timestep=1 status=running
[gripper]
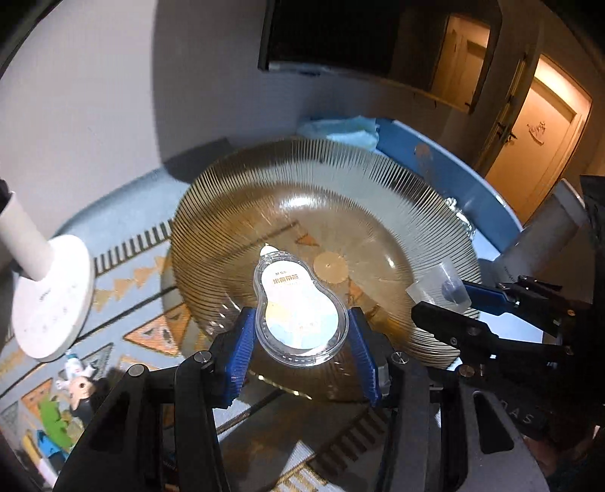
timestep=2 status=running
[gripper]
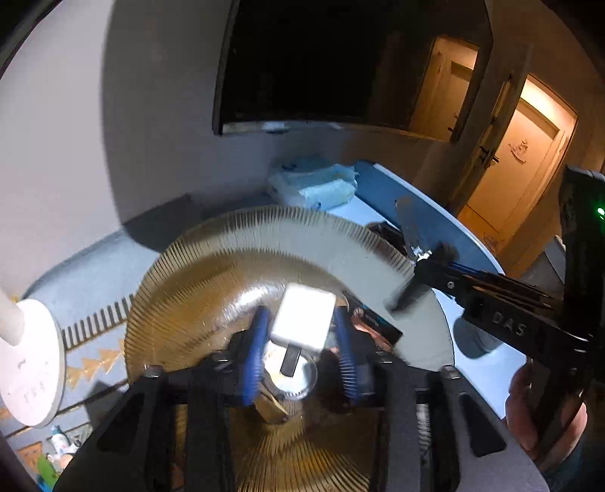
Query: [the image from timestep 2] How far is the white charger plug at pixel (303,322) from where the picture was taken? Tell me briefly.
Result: Close to 0.104 metres.
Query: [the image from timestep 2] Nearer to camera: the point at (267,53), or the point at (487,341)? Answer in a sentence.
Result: The point at (267,53) is closer.
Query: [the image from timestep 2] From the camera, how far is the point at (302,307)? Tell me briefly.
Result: Looks like 0.108 metres.
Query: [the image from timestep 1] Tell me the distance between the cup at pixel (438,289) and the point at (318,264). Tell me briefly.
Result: Approximately 0.125 metres.
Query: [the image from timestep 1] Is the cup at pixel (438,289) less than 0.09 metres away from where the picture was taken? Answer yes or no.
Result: No
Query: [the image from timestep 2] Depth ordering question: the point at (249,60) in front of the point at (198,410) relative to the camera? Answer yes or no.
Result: No
